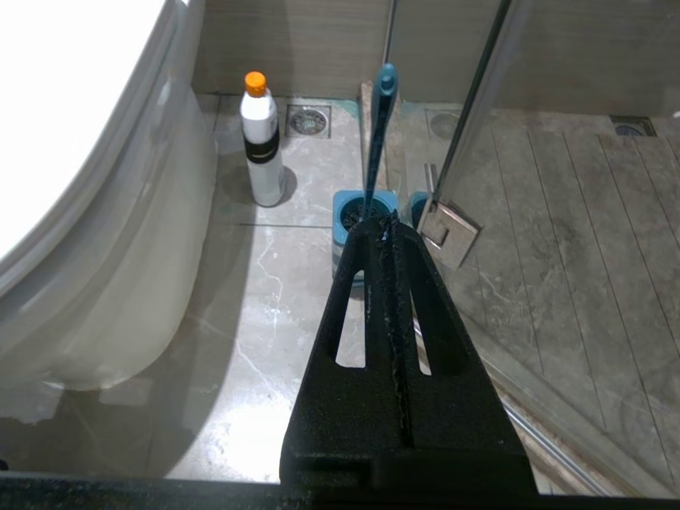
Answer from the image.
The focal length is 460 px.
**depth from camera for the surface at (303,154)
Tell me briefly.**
Around 90.9 cm.

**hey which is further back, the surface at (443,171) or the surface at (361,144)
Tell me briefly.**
The surface at (361,144) is the farther one.

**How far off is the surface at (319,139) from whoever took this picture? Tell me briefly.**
That's 93.2 cm.

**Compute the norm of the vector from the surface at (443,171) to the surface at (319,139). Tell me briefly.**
Close to 52.6 cm.

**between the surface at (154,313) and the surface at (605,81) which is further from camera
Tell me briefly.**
The surface at (154,313) is more distant.

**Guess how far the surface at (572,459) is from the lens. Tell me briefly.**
Close to 61.5 cm.

